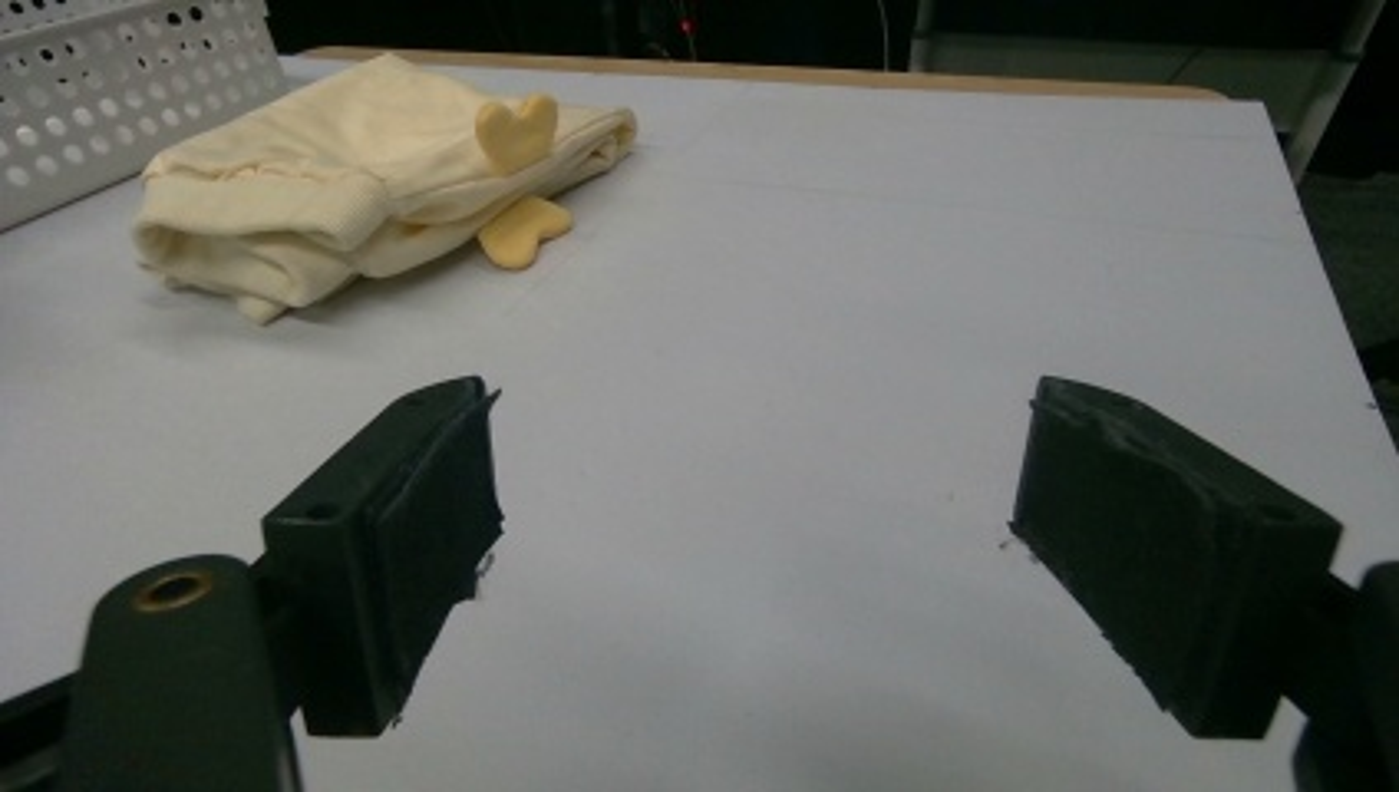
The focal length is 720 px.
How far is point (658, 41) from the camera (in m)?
1.62
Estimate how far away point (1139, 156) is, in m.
0.34
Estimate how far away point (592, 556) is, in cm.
18.3
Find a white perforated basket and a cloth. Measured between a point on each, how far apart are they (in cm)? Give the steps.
White perforated basket: pixel (130, 74), depth: about 40.8 cm
Cloth: pixel (321, 193), depth: about 26.1 cm
Offset in the image plane: about 21.8 cm
Depth offset = 40.8 - 26.1 = 14.7 cm
Straight-line distance = sqrt(offset in the image plane^2 + depth offset^2) = sqrt(21.8^2 + 14.7^2) = 26.3 cm
